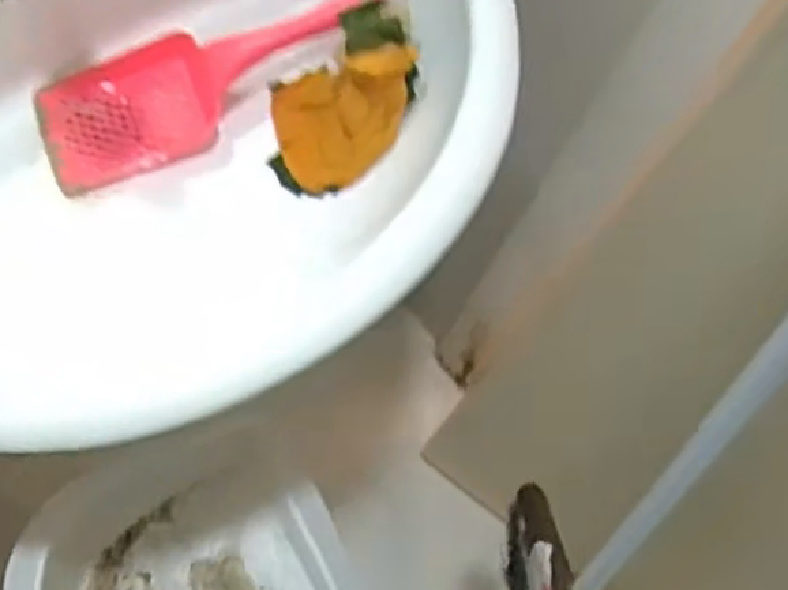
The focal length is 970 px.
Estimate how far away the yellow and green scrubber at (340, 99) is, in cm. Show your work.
Opposite edges: (407, 21), (267, 162)
Real span ≈ 13.8 cm
Apparent span = √((407 - 267)² + (162 - 21)²) = 199 px
Distance = focal length × real span / apparent span = 970 × 13.8 / 199 = 67.3 cm
